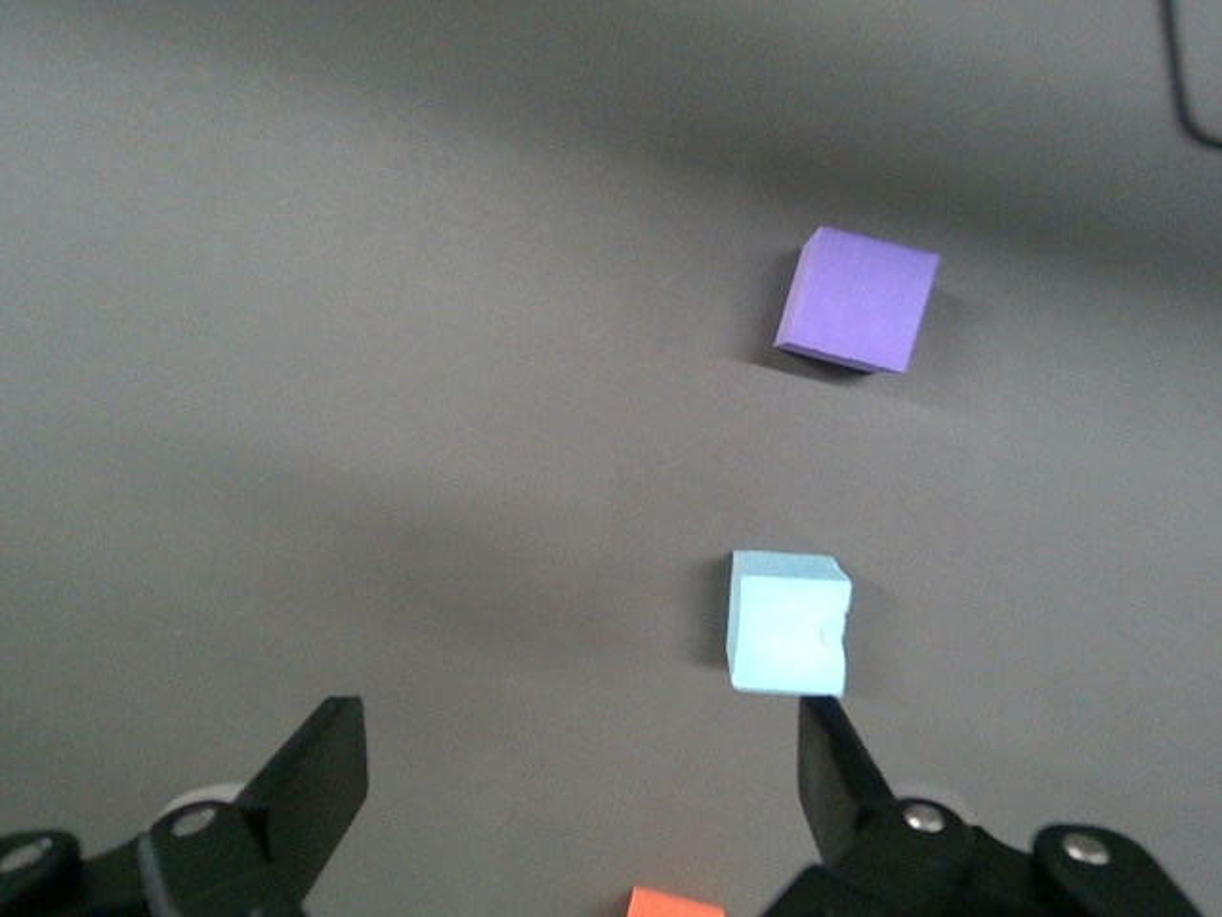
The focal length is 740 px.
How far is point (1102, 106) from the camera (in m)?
0.406
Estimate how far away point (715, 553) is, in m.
0.450
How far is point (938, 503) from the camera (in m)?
0.435
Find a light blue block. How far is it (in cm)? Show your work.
Pixel: (787, 597)
Opposite edges: (730, 620), (845, 627)
Span in the image = √((845 - 730)² + (627 - 620)²) = 115 px
Physical span ≈ 5.9 cm
Depth = focal length × physical span / span in the image = 740 × 5.9 / 115 = 38.0 cm
